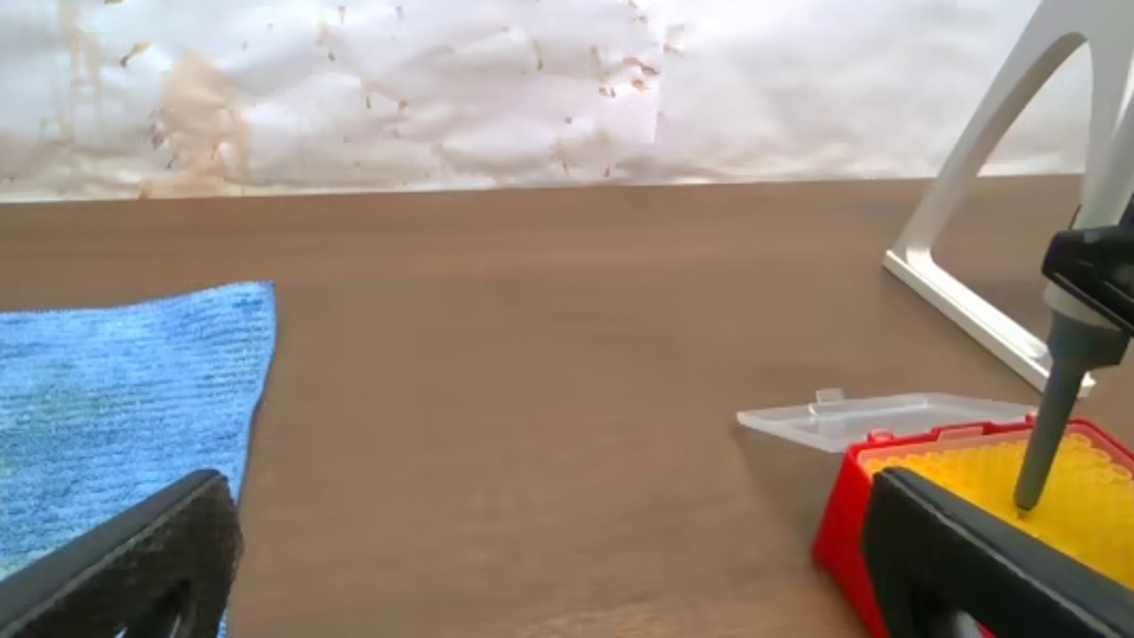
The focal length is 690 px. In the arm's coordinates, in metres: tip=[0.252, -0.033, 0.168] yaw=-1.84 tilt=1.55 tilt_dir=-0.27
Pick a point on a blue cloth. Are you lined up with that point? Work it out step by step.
Blue cloth: pixel (43, 412)
Going straight down, the gripper lands: below the picture
Error right in the picture ≈ -0.248 m
Error up in the picture ≈ 0.182 m
Picture right, in the arm's axes = (cos(yaw), sin(yaw)) = (cos(-1.84), sin(-1.84)) = (-0.266, -0.964)
Picture up, in the arm's axes = (-sin(yaw), cos(yaw)) = (0.964, -0.266)
Move = error right × picture right + error up × picture up = -0.248 × (-0.266, -0.964) + 0.182 × (0.964, -0.266) = (0.241, 0.191) m
Goal = tip + move = (0.252, -0.033) + (0.241, 0.191) = (0.493, 0.158) m
Length of the move = √(0.241² + 0.191²) = 0.308 m
Lined up (within 0.02 m)? 0.308 ≥ 0.02, so no
